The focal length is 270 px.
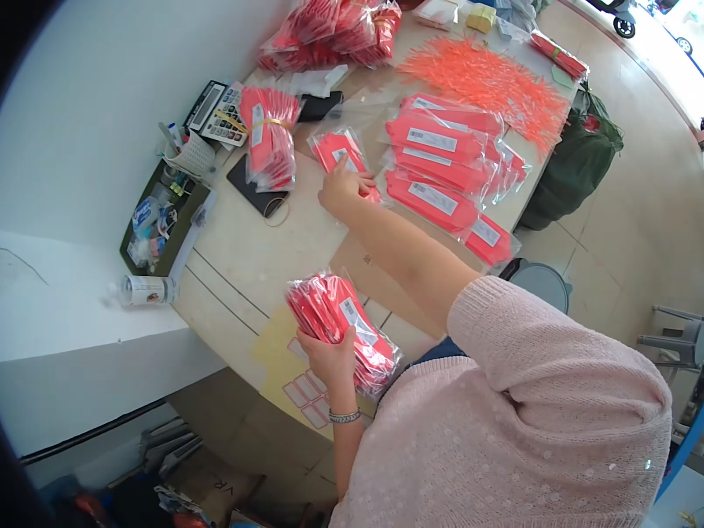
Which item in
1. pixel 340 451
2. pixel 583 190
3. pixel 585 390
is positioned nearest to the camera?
pixel 585 390

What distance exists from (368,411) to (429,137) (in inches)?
20.45

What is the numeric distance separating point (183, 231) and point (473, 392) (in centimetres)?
67.1

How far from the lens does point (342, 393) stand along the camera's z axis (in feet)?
1.224

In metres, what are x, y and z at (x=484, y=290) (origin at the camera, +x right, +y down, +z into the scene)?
(0.110, 0.023, 0.207)

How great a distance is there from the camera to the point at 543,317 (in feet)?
0.536

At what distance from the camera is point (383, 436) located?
0.265m

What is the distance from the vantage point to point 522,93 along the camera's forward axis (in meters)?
0.492

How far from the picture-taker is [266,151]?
0.449 metres

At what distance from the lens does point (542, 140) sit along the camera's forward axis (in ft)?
1.574

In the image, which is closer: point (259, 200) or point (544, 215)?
point (259, 200)

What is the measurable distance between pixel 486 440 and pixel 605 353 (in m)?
0.110

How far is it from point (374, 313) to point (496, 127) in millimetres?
480

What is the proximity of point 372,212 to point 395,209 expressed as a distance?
0.201 metres

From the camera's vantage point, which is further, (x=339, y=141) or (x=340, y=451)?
(x=339, y=141)

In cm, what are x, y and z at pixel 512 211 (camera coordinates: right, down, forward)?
(32.7, -11.0, 47.7)

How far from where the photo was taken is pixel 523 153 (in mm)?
488

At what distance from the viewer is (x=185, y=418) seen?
4.938ft

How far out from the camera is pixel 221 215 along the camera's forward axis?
1.879 ft

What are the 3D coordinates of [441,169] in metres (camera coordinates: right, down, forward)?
(0.168, -0.183, 0.475)

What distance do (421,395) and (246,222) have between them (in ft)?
1.581

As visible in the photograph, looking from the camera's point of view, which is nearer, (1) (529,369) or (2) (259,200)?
(1) (529,369)

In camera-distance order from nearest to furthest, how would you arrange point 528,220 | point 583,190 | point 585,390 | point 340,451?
1. point 585,390
2. point 340,451
3. point 583,190
4. point 528,220
